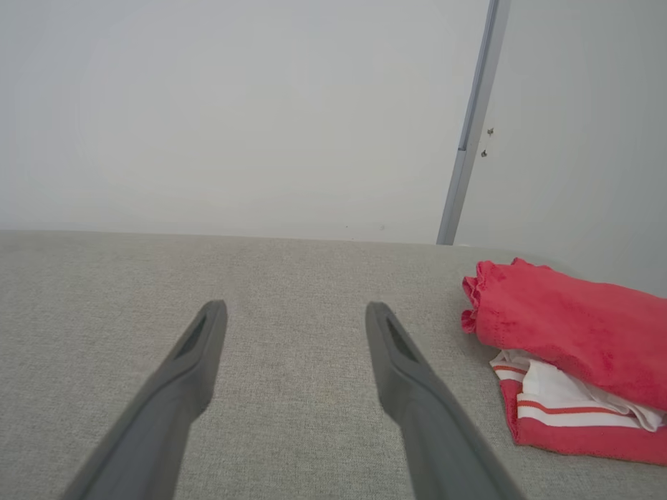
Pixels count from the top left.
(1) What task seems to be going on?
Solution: Folding or stacking cloth items
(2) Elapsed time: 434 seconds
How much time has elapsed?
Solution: 434 seconds have elapsed.
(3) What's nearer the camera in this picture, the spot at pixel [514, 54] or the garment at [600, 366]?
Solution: The garment at [600, 366]
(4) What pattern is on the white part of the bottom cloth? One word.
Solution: Stripes
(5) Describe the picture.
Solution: Two gray gripper fingers reach over a gray fabric-like surface, with a pile of red and white cloth on the right and a pale wall behind.
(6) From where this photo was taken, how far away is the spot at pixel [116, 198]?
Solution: 584 mm
